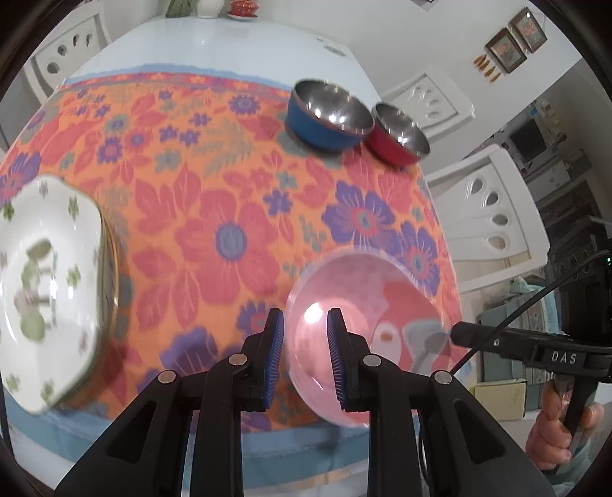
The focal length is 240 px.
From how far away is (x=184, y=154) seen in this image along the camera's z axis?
0.718 feet

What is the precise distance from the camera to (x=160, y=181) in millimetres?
199

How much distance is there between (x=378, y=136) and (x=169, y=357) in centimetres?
37.3

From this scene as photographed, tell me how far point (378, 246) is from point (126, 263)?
0.883 feet

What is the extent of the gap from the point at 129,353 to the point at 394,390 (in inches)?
7.33

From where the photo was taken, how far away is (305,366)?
187 mm

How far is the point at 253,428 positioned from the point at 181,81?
46.1 cm

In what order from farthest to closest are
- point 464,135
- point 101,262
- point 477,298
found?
point 477,298, point 464,135, point 101,262

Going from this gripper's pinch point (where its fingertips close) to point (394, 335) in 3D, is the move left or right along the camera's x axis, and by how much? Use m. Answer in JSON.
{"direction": "right", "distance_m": 0.083}

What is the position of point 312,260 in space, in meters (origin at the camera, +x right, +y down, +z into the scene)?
(0.009, 0.005, 0.234)

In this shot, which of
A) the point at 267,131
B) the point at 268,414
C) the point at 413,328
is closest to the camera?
the point at 268,414

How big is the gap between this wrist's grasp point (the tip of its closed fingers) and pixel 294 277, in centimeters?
9.1

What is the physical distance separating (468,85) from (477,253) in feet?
3.283

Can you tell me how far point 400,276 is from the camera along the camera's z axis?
0.192 metres

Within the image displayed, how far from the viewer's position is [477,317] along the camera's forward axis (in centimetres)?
151.6

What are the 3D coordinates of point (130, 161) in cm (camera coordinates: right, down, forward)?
(-18.9, -10.2, 19.0)

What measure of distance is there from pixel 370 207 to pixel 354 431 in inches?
10.50

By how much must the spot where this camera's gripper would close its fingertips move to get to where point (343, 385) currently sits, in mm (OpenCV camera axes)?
(14, 10, -60)

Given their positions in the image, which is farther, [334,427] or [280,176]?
[280,176]

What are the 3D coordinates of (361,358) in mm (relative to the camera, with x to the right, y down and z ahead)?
(21, 37, 77)

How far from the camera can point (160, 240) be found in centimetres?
18.1

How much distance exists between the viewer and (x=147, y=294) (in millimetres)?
161

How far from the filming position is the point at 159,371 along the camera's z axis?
142 millimetres

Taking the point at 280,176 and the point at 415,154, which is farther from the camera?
the point at 415,154

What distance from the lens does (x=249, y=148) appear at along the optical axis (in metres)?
0.255

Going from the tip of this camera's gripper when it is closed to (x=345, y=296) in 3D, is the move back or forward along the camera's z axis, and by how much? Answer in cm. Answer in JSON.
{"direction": "forward", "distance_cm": 7.5}

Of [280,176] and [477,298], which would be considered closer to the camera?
[280,176]
